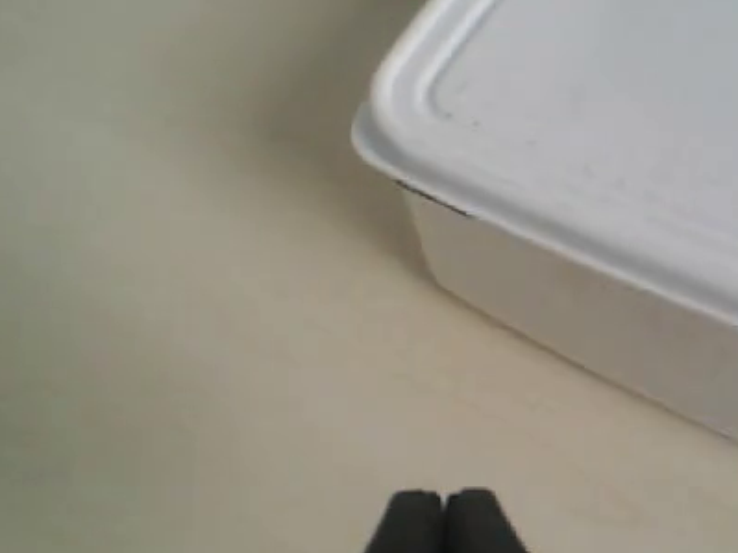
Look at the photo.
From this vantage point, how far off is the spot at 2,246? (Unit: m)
approximately 0.312 m
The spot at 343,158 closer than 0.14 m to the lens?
no
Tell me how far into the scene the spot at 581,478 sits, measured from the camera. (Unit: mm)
approximately 222 mm
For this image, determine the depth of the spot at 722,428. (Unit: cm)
approximately 21.6 cm
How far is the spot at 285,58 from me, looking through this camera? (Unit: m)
approximately 0.342 m
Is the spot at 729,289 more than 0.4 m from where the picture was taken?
no
